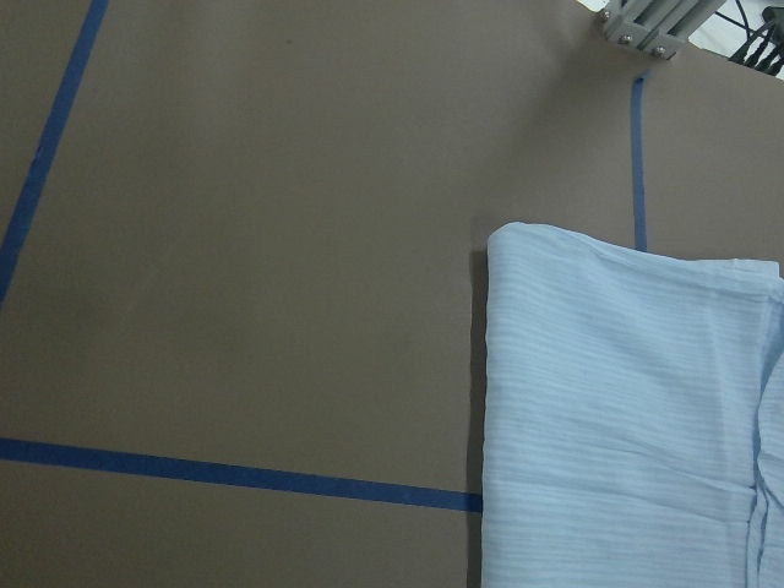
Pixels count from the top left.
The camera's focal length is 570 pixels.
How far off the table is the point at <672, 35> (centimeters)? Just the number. 2.4
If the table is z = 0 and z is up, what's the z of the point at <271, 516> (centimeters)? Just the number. 0.0
